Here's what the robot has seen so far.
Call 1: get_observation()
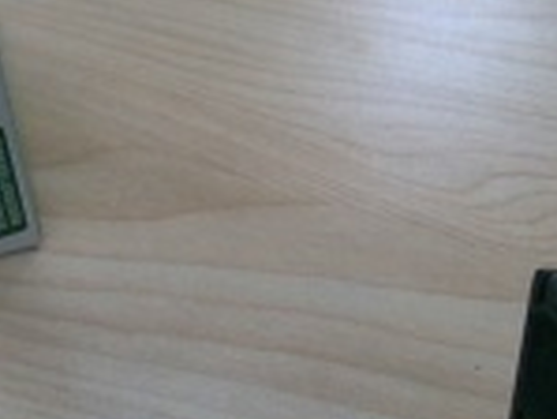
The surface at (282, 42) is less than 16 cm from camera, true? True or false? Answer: False.
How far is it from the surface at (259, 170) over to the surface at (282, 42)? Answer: 4.9 cm.
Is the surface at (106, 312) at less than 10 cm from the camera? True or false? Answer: False.
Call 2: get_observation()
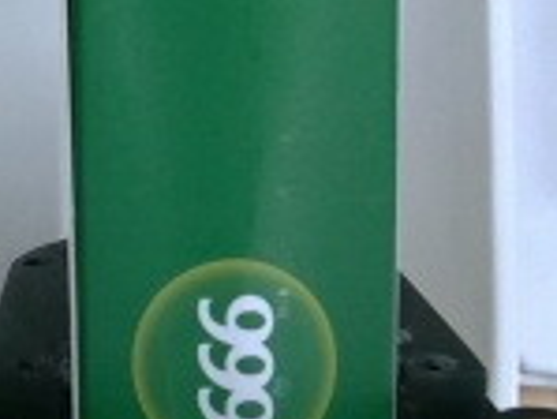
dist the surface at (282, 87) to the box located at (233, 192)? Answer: 0.9 cm.
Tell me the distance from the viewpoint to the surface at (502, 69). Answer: 22.6 cm.
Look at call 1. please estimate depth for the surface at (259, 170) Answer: 21.7 cm.
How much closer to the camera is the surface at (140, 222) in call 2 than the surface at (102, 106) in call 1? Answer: 15.5 cm.
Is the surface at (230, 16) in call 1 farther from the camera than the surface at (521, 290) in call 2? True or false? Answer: False.
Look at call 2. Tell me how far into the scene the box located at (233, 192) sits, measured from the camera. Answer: 6.9 cm.
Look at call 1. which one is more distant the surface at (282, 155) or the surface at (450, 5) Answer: The surface at (450, 5).
